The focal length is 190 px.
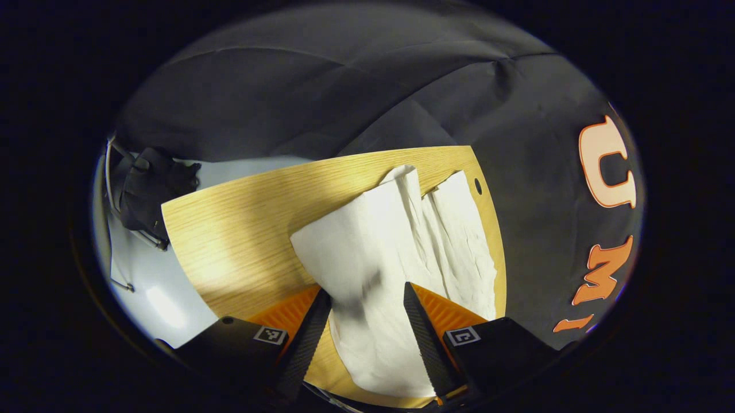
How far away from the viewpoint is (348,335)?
134 millimetres

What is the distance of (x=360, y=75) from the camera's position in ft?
1.099

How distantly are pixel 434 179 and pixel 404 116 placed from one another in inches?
12.95

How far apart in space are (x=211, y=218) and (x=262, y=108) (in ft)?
1.479

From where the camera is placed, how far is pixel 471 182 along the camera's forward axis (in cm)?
42.3

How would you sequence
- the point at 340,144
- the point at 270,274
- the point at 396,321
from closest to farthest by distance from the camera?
1. the point at 270,274
2. the point at 396,321
3. the point at 340,144

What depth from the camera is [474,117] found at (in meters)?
0.439

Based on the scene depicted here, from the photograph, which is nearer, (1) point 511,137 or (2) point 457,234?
(2) point 457,234

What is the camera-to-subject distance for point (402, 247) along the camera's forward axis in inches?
7.90

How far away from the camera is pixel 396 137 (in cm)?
56.3

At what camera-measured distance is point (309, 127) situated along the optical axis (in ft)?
1.713

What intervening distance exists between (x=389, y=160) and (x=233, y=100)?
0.437m

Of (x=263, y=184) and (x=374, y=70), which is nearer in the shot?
(x=263, y=184)

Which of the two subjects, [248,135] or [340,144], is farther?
[340,144]

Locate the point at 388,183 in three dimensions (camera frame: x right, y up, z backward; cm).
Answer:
(2.5, 3.3, -20.7)

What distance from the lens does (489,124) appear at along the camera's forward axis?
43.3cm

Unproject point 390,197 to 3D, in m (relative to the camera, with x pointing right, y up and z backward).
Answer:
(0.027, 0.015, -0.204)

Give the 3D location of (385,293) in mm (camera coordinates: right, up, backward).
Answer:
(19, -96, -166)

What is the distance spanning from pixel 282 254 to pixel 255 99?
18.11 inches

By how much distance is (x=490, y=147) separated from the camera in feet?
1.586

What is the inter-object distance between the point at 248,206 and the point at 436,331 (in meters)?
0.152

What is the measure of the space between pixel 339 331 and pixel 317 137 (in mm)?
647

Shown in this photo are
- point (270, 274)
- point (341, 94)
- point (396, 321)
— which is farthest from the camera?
point (341, 94)
